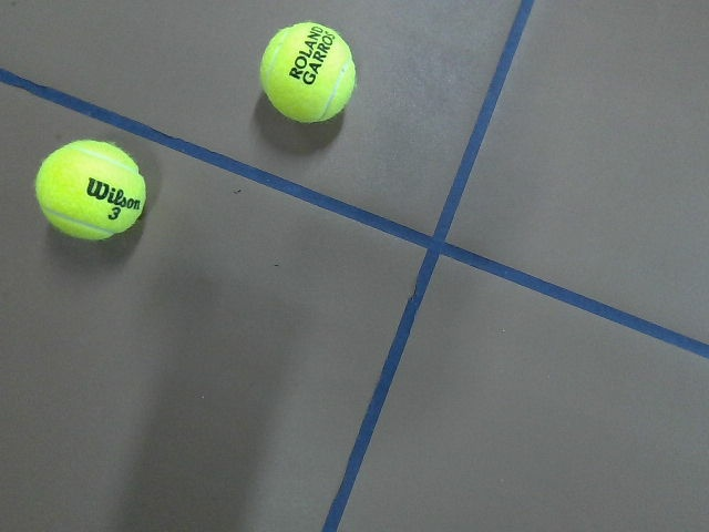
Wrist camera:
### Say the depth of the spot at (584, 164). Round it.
41 centimetres

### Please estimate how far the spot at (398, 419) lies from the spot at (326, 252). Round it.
14 centimetres

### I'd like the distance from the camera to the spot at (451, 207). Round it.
40 centimetres

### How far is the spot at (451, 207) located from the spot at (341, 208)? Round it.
9 centimetres

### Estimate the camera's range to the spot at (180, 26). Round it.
41 centimetres

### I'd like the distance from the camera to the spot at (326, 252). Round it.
40 centimetres

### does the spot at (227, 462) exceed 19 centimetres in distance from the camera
yes

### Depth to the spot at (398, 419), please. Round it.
39 centimetres

